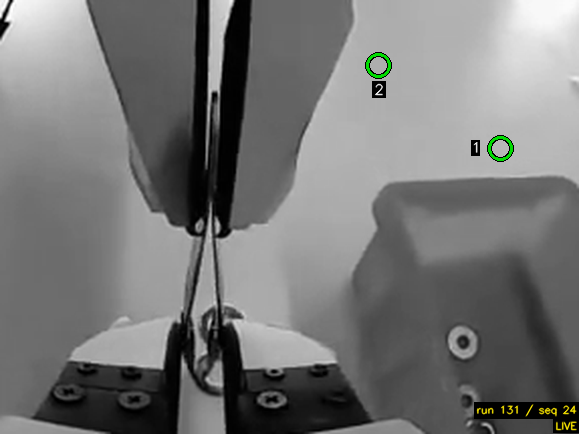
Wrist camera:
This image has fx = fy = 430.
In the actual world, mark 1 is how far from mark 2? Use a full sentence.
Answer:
distance from mark 1 to mark 2 is roughly 11.6 cm
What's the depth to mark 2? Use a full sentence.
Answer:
In this image, the depth of mark 2 is roughly 31.6 cm.
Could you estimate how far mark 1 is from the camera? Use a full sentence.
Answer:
In this image, the depth of mark 1 is roughly 27.9 cm.
